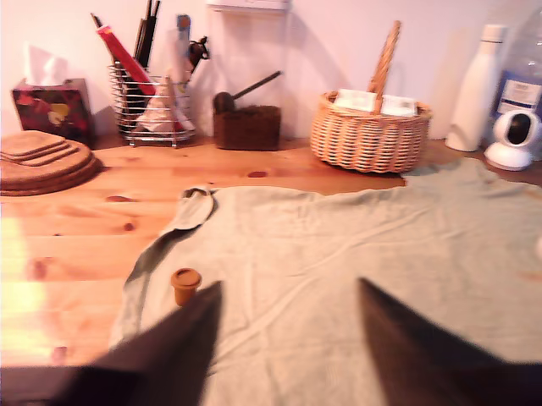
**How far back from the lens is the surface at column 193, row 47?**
The depth is 28.3 in.

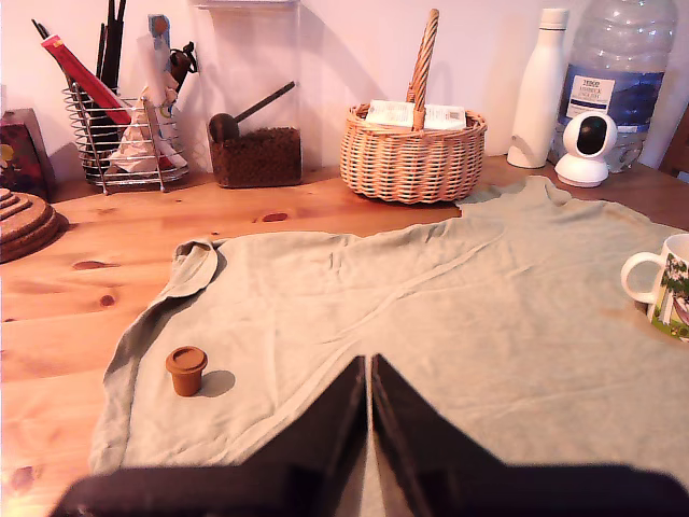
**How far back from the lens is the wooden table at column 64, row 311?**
The depth is 19.0 in.

